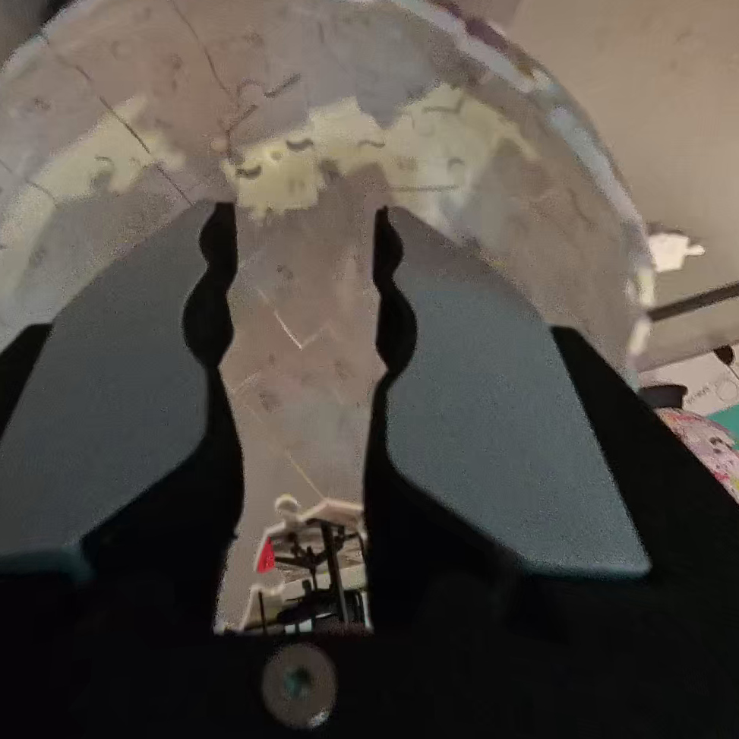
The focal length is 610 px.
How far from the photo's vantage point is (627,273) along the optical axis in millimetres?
98

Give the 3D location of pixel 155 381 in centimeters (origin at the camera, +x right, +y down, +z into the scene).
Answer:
(-2.9, 0.1, 8.1)

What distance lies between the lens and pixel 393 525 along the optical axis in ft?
0.253

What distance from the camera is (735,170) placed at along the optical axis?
0.760 ft

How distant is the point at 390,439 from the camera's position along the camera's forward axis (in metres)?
0.078

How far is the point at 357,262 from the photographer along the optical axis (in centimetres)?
15.2

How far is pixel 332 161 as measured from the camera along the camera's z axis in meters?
0.121

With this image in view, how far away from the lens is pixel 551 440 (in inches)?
3.17

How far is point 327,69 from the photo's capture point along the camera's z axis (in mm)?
93

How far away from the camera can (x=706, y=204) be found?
0.250 m

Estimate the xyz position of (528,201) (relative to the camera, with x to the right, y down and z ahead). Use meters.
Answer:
(0.026, -0.029, 0.102)

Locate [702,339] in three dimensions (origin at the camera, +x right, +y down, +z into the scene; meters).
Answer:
(0.203, -0.026, 0.406)
